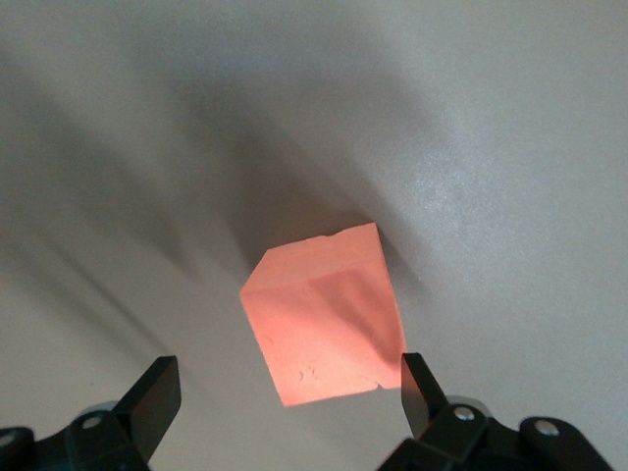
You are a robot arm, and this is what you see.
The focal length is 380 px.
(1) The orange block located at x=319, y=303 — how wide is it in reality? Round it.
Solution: roughly 6 centimetres
